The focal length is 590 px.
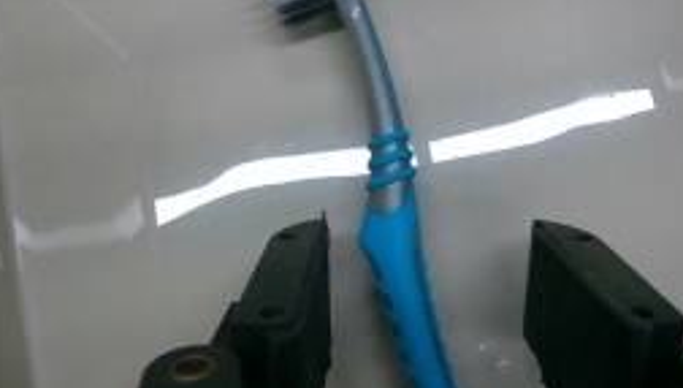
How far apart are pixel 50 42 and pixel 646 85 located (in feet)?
0.41

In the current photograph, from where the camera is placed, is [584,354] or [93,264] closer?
[584,354]

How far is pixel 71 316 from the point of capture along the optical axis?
121 mm

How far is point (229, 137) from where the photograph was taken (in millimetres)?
124

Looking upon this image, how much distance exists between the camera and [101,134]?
0.417ft

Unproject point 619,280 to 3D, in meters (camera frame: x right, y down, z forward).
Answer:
(0.035, 0.011, 0.072)

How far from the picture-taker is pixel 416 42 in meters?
0.12

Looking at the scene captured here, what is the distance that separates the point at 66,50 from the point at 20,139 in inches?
0.83

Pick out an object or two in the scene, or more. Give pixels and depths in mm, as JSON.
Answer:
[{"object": "toothbrush", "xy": [405, 269], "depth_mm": 100}]

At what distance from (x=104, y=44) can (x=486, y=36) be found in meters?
0.08

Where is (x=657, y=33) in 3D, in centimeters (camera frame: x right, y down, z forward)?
(6.6, -3.3, 12.0)

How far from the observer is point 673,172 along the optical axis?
0.12 meters

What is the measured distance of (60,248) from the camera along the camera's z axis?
124 mm

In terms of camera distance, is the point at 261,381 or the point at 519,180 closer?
the point at 261,381

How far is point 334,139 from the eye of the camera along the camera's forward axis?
121 mm

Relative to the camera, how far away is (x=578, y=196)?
0.12 metres

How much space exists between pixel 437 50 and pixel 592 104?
0.03 m
